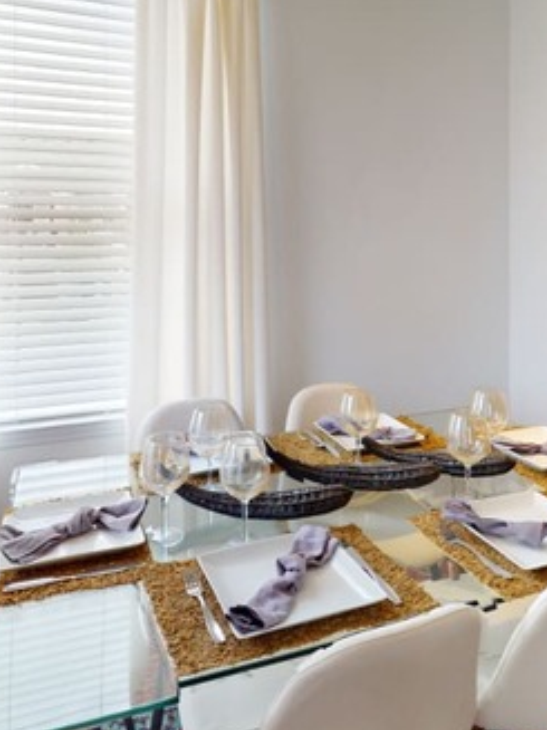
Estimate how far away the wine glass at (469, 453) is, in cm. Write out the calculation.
Opposite edges: (466, 411), (466, 498)
Physical size ≈ 22.0 cm
Size in pixels = 498 − 411 = 87 px
Focal length ≈ 650 px
Distance from the camera = focal length × physical size / size in pixels = 650 × 22.0 / 87 = 164.4 cm
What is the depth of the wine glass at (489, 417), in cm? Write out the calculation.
Opposite edges: (489, 388), (489, 440)
Physical size ≈ 14.9 cm
Size in pixels = 440 − 388 = 52 px
Distance from the camera = focal length × physical size / size in pixels = 650 × 14.9 / 52 = 186.2 cm
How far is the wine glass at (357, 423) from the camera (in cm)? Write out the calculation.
Opposite edges: (355, 387), (358, 460)
Physical size ≈ 21.6 cm
Size in pixels = √((358 − 355)² + (460 − 387)²) = 73 px
Distance from the camera = focal length × physical size / size in pixels = 650 × 21.6 / 73 = 192.3 cm
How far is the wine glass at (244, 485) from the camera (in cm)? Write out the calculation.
Opposite edges: (218, 448), (249, 538)
Physical size ≈ 20.8 cm
Size in pixels = √((249 − 218)² + (538 − 448)²) = 95 px
Distance from the camera = focal length × physical size / size in pixels = 650 × 20.8 / 95 = 142.3 cm
